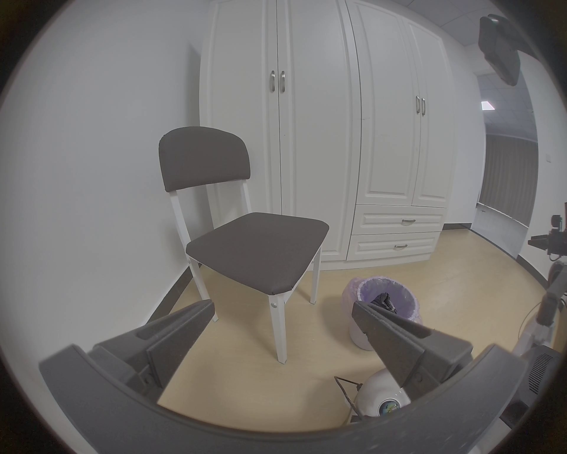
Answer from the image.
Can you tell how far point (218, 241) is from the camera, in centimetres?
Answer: Roughly 45 centimetres.
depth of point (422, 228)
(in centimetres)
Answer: Roughly 82 centimetres.
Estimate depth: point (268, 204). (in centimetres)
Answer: Roughly 79 centimetres.
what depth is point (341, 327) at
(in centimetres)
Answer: Roughly 58 centimetres.
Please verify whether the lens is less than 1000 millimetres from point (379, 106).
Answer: Yes.
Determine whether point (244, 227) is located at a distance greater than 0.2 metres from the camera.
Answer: Yes.
